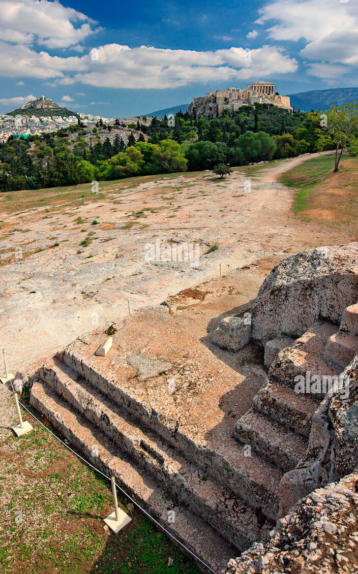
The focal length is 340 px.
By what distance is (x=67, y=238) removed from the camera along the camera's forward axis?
2153 centimetres

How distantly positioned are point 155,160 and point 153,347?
52.8 m

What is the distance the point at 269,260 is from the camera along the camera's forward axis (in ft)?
44.0

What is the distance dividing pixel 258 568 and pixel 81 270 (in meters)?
14.0

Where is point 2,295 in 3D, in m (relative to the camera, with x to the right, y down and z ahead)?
(-7.36, 0.34, 13.89)

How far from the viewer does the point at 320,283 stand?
22.1ft

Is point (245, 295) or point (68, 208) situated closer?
point (245, 295)

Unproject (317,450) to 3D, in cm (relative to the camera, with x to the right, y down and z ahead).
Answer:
(169, 199, 422)

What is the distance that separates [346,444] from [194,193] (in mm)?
32868

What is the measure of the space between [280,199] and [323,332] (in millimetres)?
23262

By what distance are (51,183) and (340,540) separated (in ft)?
204

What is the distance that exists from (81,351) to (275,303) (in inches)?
185

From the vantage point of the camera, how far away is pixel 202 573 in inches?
183

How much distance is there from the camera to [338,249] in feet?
25.7

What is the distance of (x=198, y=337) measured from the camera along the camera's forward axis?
8446mm

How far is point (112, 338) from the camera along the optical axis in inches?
330

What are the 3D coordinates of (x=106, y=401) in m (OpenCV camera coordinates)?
(-1.53, 2.38, 7.08)

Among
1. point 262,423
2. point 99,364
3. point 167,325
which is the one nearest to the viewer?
point 262,423

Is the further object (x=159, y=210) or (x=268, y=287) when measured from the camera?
(x=159, y=210)

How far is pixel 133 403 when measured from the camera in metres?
6.43

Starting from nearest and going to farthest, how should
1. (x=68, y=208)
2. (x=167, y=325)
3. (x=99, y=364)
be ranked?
(x=99, y=364) → (x=167, y=325) → (x=68, y=208)

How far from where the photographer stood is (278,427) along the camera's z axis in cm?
532

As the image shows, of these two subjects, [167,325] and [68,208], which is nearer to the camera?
[167,325]
